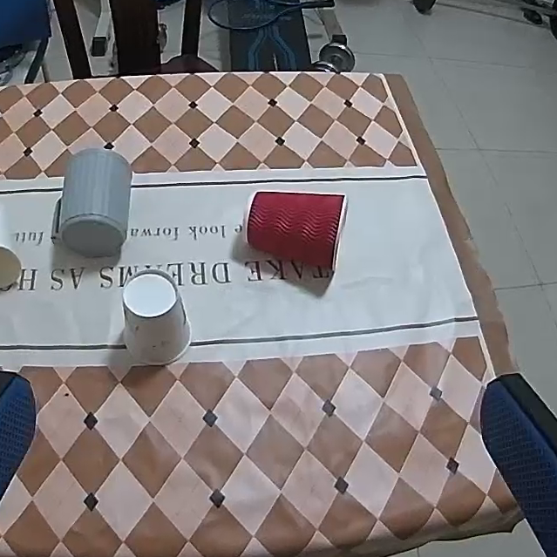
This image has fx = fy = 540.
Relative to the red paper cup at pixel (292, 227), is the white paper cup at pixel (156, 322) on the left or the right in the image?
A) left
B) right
A)
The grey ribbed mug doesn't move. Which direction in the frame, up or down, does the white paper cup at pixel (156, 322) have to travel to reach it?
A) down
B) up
B)
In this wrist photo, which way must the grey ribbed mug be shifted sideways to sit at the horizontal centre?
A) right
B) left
A)
